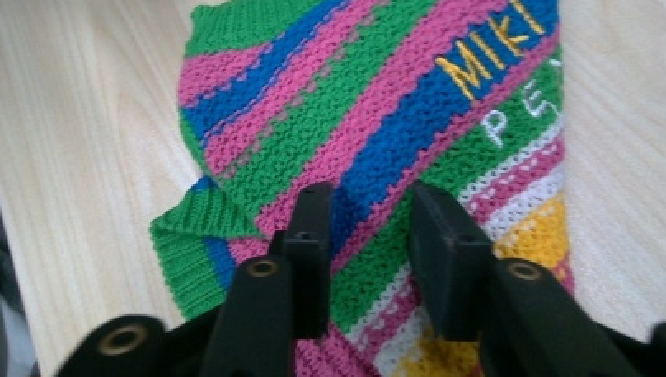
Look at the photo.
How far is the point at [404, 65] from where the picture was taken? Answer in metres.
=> 0.089m.
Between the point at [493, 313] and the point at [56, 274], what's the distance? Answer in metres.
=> 0.158m.
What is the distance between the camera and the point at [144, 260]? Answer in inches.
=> 5.3in.
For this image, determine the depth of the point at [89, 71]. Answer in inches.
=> 6.3in.
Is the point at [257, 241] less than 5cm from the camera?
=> No.
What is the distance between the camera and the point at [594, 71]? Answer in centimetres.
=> 11.9cm.
